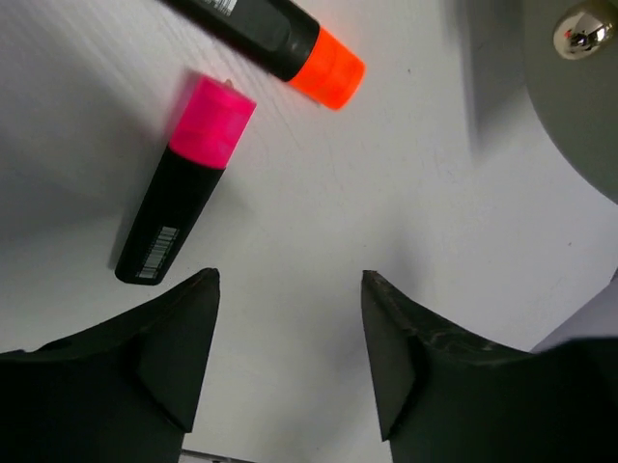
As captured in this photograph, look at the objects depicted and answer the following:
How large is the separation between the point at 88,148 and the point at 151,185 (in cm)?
2.8

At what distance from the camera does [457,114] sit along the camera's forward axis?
0.808ft

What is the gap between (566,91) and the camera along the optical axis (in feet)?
0.643

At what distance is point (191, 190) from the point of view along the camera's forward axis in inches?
6.60

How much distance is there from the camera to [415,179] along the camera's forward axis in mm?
265

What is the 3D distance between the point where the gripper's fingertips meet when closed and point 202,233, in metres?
0.073

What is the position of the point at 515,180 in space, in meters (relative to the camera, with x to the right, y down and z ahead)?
(0.190, -0.048, 0.334)

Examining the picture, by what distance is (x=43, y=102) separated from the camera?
135 mm

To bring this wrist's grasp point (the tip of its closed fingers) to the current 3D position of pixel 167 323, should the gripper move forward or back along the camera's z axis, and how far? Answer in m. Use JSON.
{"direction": "back", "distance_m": 0.056}

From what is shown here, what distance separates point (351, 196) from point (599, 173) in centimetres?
14.1

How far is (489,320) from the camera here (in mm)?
531

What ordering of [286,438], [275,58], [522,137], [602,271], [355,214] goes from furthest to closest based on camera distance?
1. [602,271]
2. [286,438]
3. [522,137]
4. [355,214]
5. [275,58]

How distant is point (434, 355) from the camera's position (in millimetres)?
67

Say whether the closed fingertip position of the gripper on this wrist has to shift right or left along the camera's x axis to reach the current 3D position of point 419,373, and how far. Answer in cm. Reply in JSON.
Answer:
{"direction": "right", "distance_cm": 2.8}

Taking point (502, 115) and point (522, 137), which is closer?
point (502, 115)

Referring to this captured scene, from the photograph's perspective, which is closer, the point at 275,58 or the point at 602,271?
the point at 275,58

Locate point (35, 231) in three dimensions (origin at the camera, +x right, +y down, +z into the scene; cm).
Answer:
(-11.3, -0.2, 15.9)

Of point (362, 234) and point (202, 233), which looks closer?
point (202, 233)

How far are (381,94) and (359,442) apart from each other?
54.2cm

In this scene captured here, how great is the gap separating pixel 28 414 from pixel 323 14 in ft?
0.569

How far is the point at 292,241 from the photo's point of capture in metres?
0.240

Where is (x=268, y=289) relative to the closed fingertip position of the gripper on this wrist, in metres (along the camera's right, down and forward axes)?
(-0.017, 0.020, 0.107)

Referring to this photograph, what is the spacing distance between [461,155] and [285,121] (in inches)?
5.94

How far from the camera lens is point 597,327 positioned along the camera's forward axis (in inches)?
32.04

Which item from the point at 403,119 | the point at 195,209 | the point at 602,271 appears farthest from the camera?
the point at 602,271

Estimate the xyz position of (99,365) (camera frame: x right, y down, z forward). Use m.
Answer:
(-0.034, 0.022, 0.063)

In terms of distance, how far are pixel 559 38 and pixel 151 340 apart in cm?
20.3
